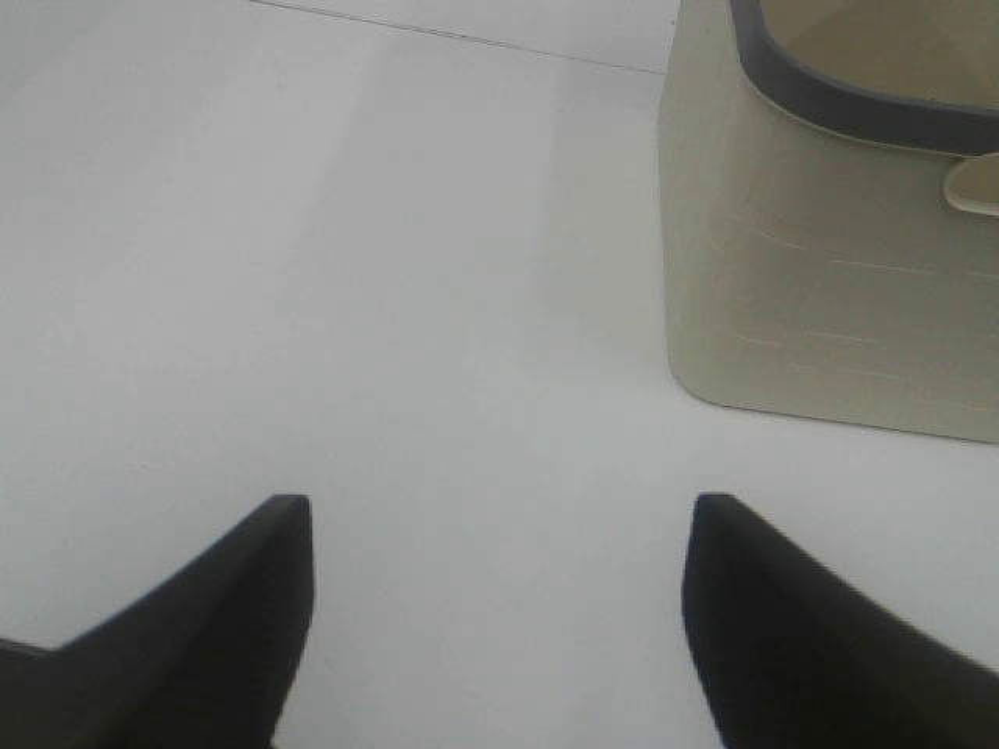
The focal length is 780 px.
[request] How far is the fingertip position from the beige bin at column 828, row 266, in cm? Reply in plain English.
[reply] The gap from the gripper tips to the beige bin at column 828, row 266 is around 28.5 cm.
